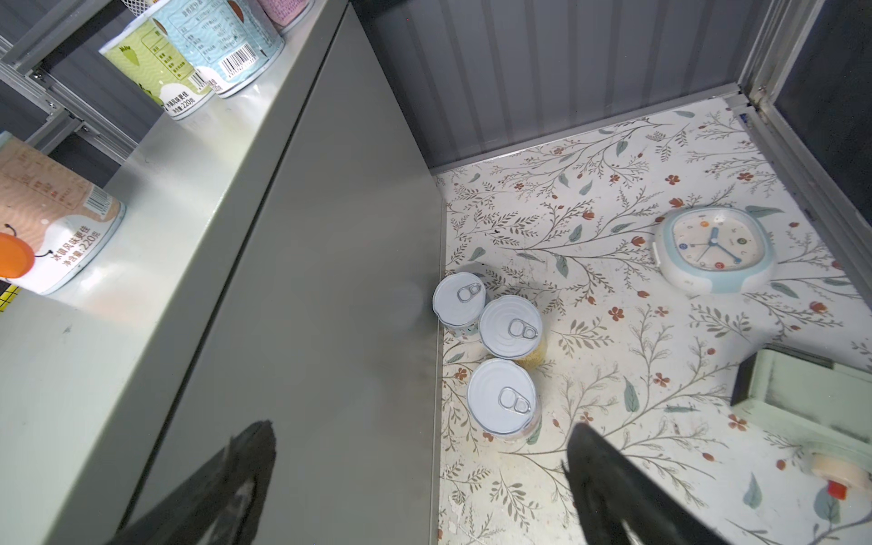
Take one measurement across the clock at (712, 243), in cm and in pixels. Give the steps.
True span ≈ 10.2 cm
Edges: (711, 206), (715, 293)
Span in pixels = √((715 − 711)² + (293 − 206)²) = 87 px
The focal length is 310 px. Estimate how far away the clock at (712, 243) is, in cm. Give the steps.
Distance = focal length × true span ÷ span in pixels = 310 × 10.2 ÷ 87 = 36.3 cm
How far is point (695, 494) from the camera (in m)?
0.281
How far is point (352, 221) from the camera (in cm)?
27.9
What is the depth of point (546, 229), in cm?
48.0
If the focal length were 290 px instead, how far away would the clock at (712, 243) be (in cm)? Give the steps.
Distance = focal length × true span ÷ span in pixels = 290 × 10.2 ÷ 87 = 34.0 cm
